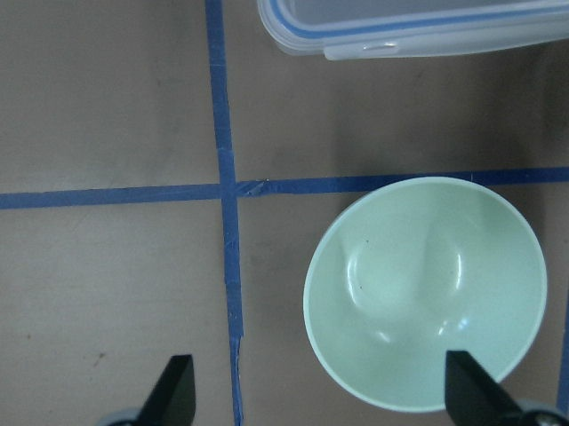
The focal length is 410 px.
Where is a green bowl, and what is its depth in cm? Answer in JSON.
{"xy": [429, 268], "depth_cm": 27.4}
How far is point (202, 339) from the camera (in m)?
0.283
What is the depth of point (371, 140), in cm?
26.2
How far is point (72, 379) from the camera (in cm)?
28.5
